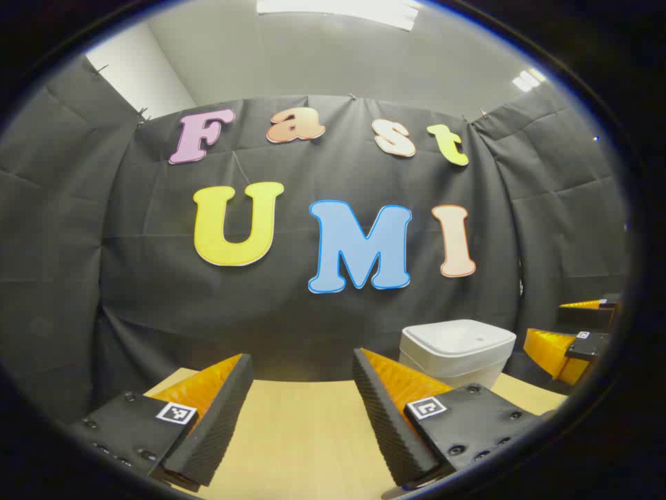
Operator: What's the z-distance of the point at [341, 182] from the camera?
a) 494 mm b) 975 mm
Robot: a
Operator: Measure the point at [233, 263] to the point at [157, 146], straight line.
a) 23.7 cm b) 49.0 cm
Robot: b
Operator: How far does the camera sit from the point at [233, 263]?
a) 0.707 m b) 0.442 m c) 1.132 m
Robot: b
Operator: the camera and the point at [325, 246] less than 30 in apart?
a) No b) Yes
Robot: b
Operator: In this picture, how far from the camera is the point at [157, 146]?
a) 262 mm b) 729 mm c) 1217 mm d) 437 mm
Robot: d
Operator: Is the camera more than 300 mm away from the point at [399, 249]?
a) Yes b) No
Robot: a
